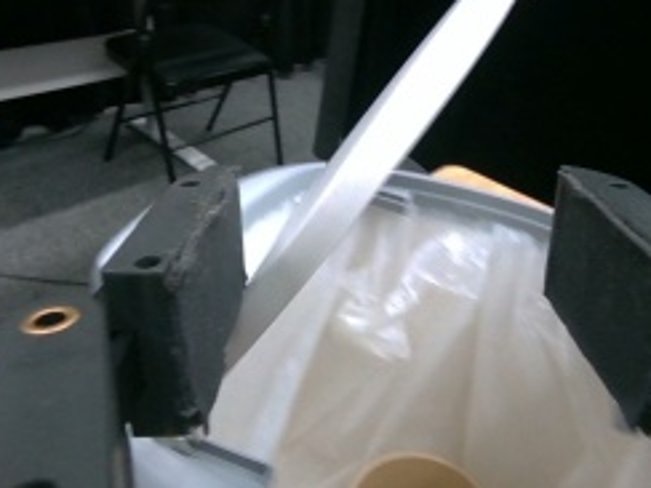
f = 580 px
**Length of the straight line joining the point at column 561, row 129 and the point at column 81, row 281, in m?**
1.266 metres

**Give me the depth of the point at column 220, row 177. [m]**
0.098 metres

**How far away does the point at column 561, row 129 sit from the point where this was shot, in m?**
1.179 metres

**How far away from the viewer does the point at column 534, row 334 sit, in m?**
0.259 metres

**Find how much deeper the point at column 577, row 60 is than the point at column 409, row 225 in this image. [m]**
0.845 metres

